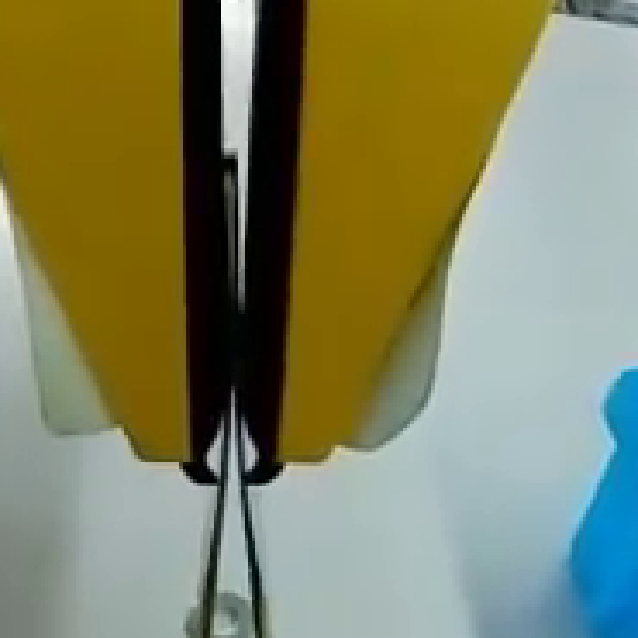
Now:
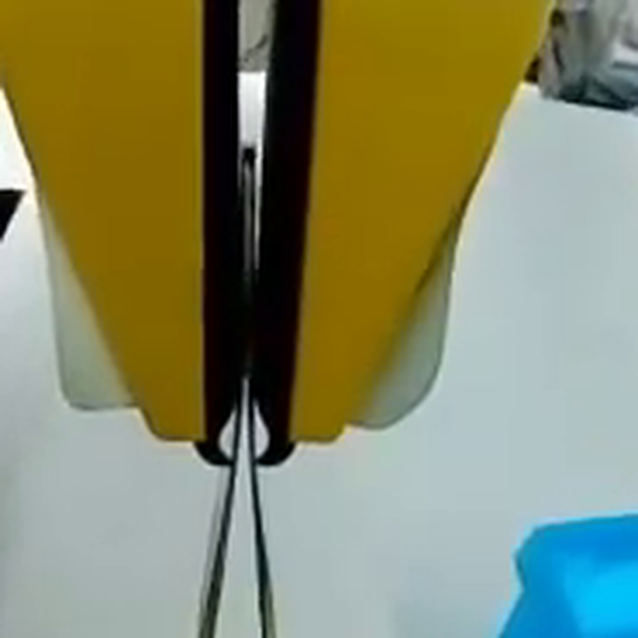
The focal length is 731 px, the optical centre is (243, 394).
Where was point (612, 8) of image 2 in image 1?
out of view
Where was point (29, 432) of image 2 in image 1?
[18, 332]
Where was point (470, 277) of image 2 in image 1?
[503, 166]
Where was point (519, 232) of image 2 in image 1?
[549, 127]
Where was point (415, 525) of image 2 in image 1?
[468, 410]
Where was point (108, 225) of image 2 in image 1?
moved
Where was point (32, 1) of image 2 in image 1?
moved
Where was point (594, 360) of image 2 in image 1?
out of view
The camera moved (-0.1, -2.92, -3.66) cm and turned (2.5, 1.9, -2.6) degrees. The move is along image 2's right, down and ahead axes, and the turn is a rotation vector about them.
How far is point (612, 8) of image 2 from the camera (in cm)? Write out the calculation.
Match in image 1: out of view, so can't triangulate
Estimated depth ≈ 198.0 cm
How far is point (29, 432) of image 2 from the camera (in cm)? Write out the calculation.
Match in image 1: (18, 332)
Lens distortion: too large to triangulate
Estimated depth ≈ 27.7 cm
